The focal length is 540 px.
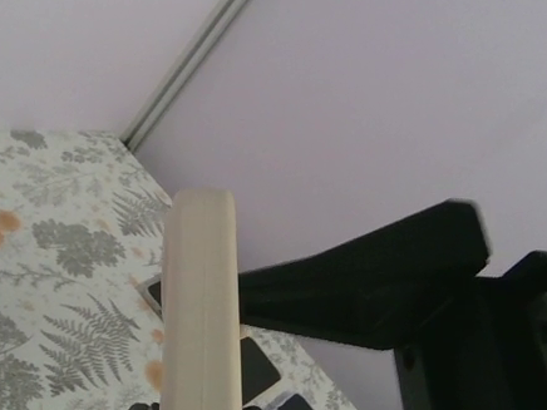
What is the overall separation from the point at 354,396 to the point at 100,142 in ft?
1.839

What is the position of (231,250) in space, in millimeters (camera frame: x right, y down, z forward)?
(-8, 8, 96)

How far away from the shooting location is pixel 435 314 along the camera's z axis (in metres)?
0.181

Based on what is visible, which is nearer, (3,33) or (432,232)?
(432,232)

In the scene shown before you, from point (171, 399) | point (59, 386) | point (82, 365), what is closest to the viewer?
point (171, 399)

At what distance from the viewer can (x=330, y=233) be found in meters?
0.849

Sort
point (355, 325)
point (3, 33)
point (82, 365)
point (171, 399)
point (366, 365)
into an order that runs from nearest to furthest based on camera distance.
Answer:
point (171, 399) → point (355, 325) → point (82, 365) → point (3, 33) → point (366, 365)

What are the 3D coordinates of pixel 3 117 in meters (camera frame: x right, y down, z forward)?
(-0.348, -0.115, 0.662)

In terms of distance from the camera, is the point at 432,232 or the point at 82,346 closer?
the point at 432,232

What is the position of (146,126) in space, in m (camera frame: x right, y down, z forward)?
(-0.221, -0.136, 0.924)

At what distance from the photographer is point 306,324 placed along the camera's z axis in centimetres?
17.5

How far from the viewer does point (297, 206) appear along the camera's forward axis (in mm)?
861

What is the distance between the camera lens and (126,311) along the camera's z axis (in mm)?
591

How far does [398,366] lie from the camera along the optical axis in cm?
19.5

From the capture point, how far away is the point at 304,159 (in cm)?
85.0

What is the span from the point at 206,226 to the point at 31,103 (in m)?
0.675

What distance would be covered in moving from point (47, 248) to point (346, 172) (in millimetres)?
449

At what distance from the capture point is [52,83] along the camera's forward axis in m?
0.685

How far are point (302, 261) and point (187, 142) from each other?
783mm

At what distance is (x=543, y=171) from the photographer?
749 mm

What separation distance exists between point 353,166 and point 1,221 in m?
0.496

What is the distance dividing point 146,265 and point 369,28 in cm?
45.2
